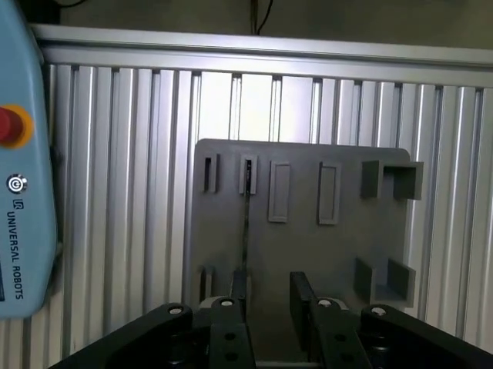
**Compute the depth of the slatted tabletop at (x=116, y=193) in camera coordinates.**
about 30.0 cm

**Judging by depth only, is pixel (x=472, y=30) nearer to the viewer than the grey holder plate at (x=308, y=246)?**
no

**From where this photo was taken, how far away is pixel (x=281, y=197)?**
about 28.3 cm

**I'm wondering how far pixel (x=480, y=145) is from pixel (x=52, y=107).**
about 42.7 cm

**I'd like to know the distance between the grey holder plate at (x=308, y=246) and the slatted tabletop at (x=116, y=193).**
about 19.5 cm

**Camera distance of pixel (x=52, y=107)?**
about 29.7 cm

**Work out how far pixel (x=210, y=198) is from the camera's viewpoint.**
about 29.2 cm

